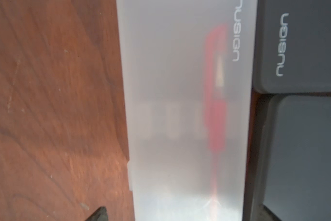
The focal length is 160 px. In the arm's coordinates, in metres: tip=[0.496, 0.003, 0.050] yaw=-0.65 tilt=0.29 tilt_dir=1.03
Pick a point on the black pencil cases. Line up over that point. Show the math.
Black pencil cases: pixel (325, 31)
Where the gripper would land: (183, 196)
Offset right in the picture ≈ 0.073 m
Offset up in the picture ≈ 0.092 m
Picture right, in the arm's axes = (cos(yaw), sin(yaw)) = (cos(-0.65), sin(-0.65)) = (0.796, -0.605)
Picture up, in the arm's axes = (-sin(yaw), cos(yaw)) = (0.605, 0.796)
Move = offset right × picture right + offset up × picture up = 0.073 × (0.796, -0.605) + 0.092 × (0.605, 0.796) = (0.114, 0.029) m
Goal = tip + move = (0.496, 0.003) + (0.114, 0.029) = (0.610, 0.032) m
Distance to move = √(0.114² + 0.029²) = 0.118 m
Lined up already (within 0.02 m)? 0.118 ≥ 0.02, so no
